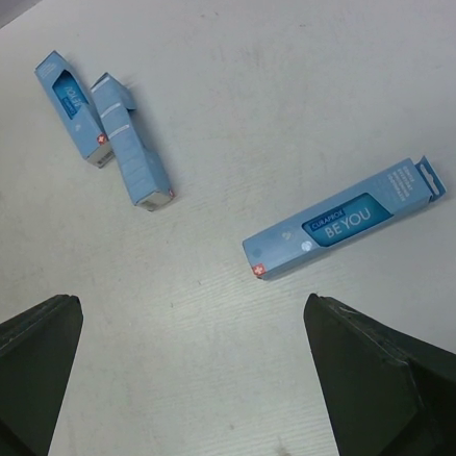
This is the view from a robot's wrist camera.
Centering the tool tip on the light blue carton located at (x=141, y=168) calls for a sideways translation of 5.2 cm left.
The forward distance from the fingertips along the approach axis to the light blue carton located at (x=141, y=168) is 25.6 cm.
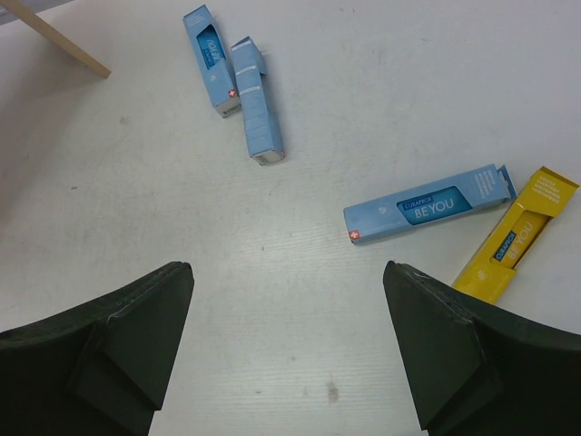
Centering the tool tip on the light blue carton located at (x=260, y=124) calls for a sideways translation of 3.0 cm left.
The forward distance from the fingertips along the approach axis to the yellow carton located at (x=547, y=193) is 14.9 cm.
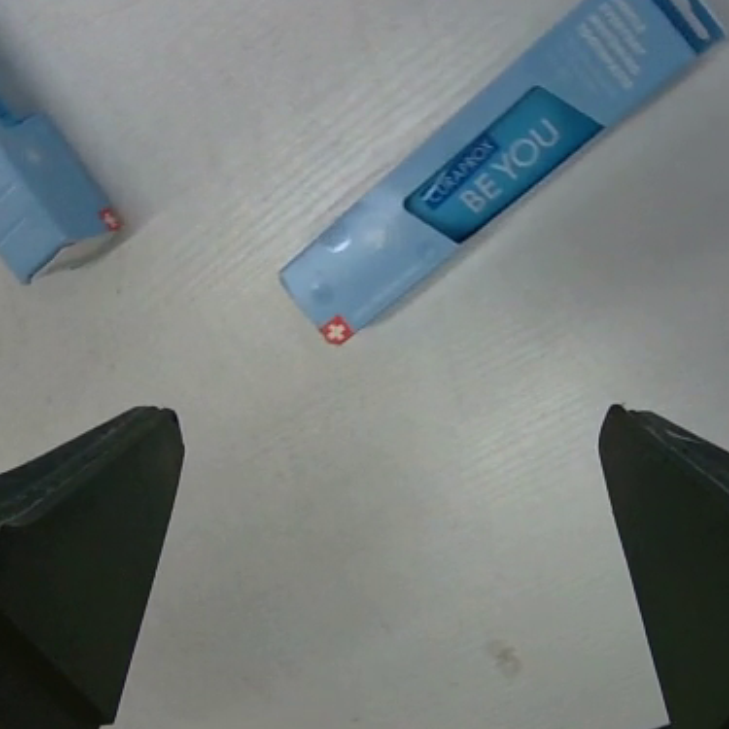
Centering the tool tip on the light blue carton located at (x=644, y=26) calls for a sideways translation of 8.1 cm right.
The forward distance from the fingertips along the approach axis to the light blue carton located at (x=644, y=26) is 13.8 cm.
